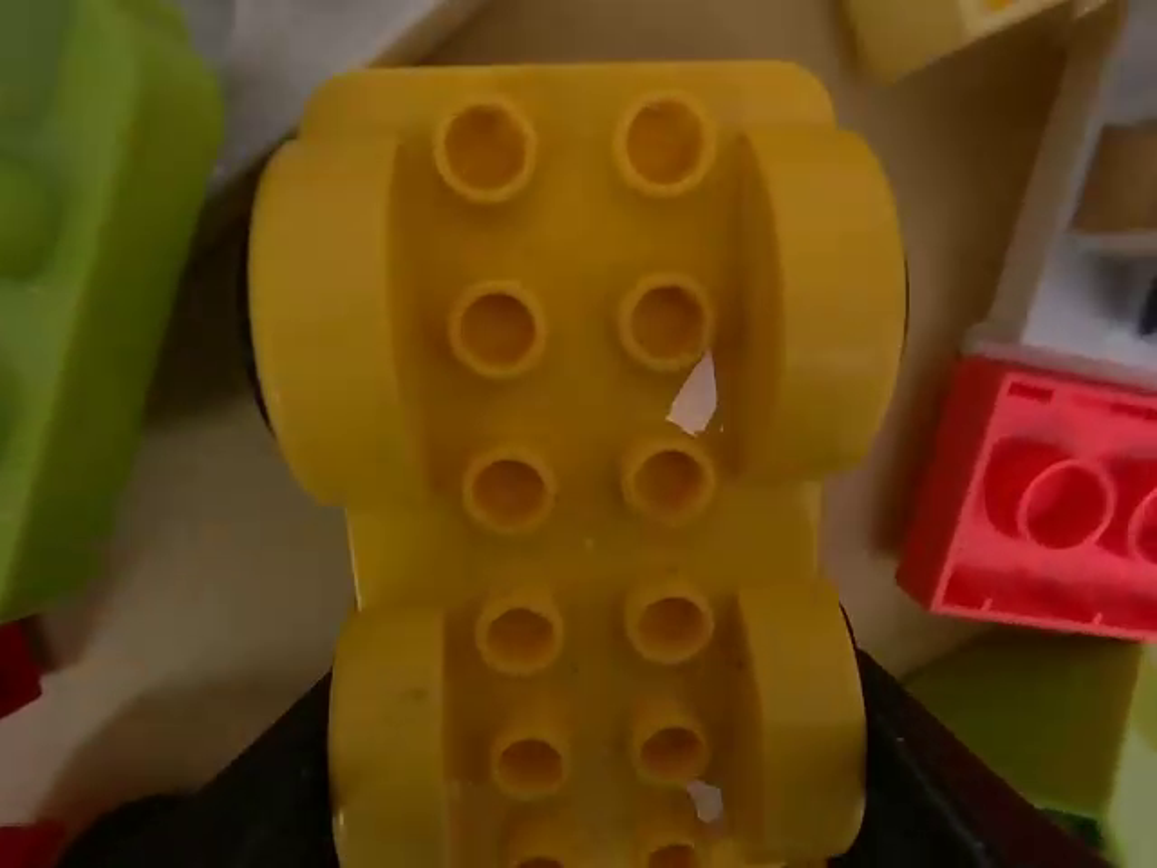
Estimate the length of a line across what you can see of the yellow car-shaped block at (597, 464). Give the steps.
Real size ≈ 5.1 cm
Edges: (290, 464), (854, 464)
Size in the image = 854 − 290 = 564 px
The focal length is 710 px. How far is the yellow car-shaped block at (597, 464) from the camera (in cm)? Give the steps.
Distance from the camera = focal length × real size ÷ size in the image = 710 × 5.1 ÷ 564 = 6.4 cm
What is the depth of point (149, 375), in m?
0.065
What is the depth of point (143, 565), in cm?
9.4
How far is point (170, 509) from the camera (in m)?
0.092
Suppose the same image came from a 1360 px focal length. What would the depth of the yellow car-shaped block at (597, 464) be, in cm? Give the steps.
Distance from the camera = focal length × real size ÷ size in the image = 1360 × 5.1 ÷ 564 = 12.3 cm
